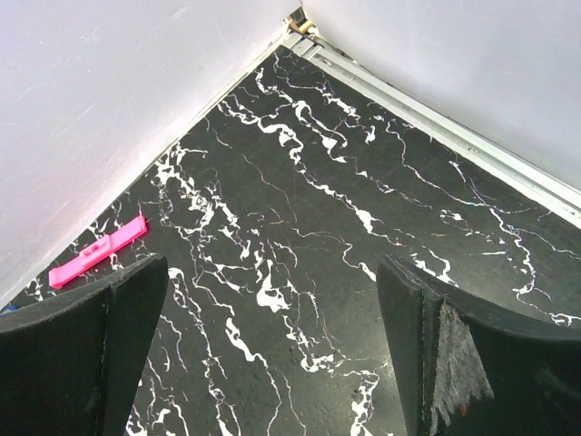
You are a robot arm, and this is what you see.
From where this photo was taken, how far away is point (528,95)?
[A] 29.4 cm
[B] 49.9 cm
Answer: A
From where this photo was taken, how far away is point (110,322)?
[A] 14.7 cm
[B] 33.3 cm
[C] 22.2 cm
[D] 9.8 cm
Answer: D
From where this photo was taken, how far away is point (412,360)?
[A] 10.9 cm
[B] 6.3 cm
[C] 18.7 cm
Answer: A
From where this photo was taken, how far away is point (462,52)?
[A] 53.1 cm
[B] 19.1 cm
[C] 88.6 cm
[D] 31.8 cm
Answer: D
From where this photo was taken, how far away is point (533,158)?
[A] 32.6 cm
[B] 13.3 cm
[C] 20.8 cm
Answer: A
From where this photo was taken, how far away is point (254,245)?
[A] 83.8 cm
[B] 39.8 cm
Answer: B
